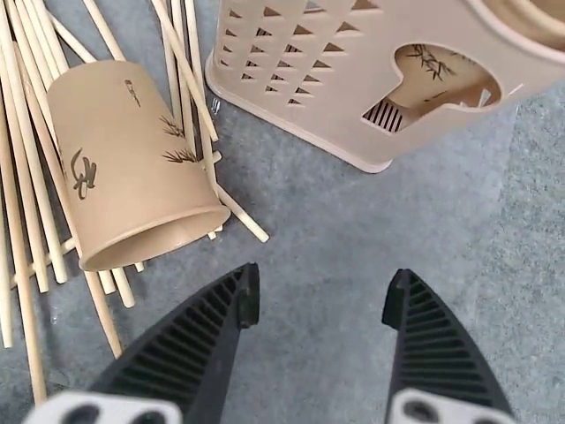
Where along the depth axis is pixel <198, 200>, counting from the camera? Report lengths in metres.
Pixel <198, 200> sits 0.180 m from the camera.
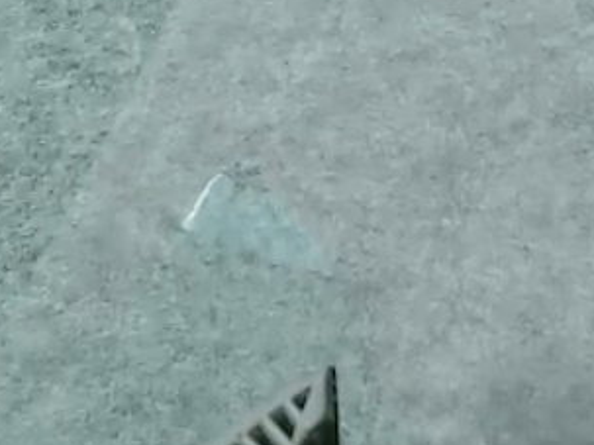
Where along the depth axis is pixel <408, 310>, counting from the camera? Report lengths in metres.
Pixel <408, 310> sits 0.213 m from the camera.
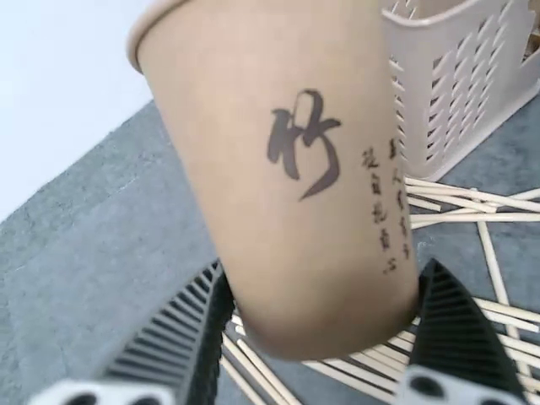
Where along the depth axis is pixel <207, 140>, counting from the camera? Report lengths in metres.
Pixel <207, 140> sits 0.082 m from the camera.
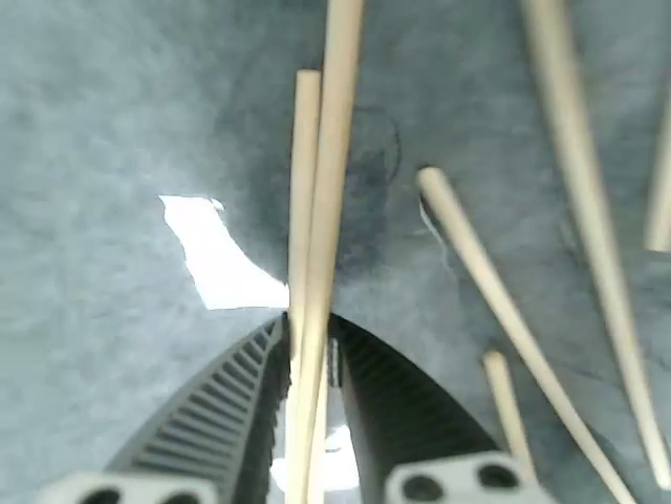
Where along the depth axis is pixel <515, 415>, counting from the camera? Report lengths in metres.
Pixel <515, 415> sits 0.162 m from the camera.
